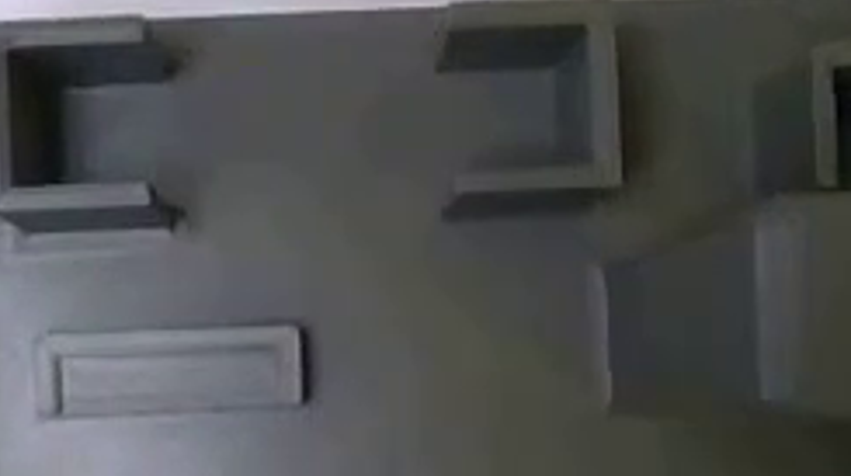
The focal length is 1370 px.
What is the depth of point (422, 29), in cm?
30.9
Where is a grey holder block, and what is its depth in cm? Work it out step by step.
Position in the image: (220, 370)
Endpoints: (38, 378), (305, 366)
Apparent size = √((305 − 38)² + (378 − 366)²) = 267 px
True size ≈ 5.8 cm
Depth = focal length × true size / apparent size = 1370 × 5.8 / 267 = 29.8 cm
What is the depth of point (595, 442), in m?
0.308
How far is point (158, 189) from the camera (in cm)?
30.8
